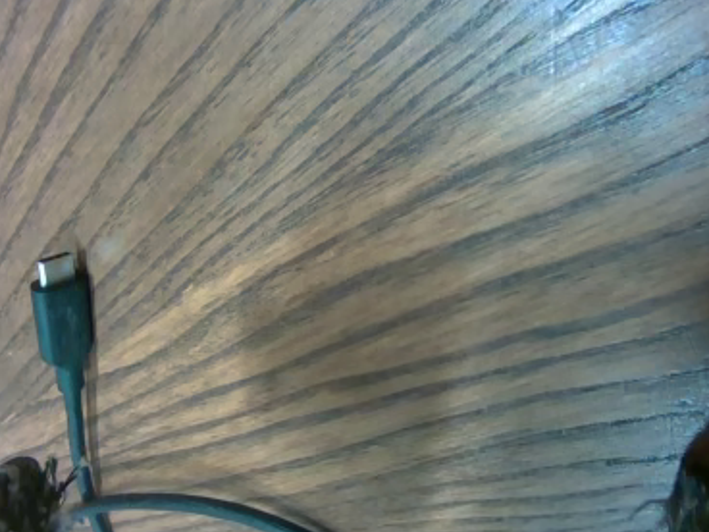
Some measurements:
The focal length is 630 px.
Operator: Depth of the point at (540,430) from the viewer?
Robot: Approx. 4.1 inches.
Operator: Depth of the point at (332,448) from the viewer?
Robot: Approx. 5.2 inches.
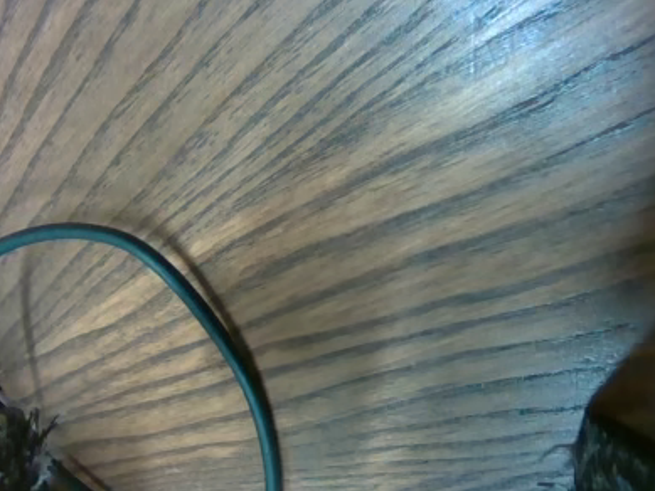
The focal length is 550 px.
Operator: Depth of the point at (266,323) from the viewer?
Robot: Approx. 4.9 inches.
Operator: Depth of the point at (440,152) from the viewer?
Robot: Approx. 3.6 inches.
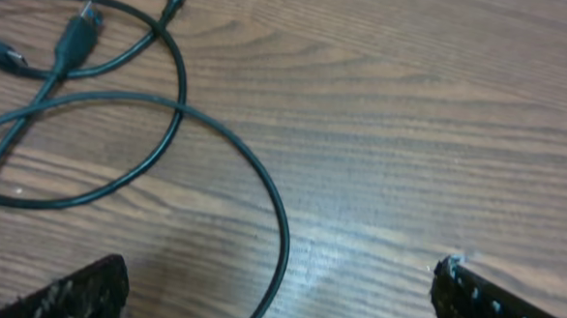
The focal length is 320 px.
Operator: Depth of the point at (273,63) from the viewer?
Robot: Approx. 8.2 inches.
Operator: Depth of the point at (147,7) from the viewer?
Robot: Approx. 8.3 inches.
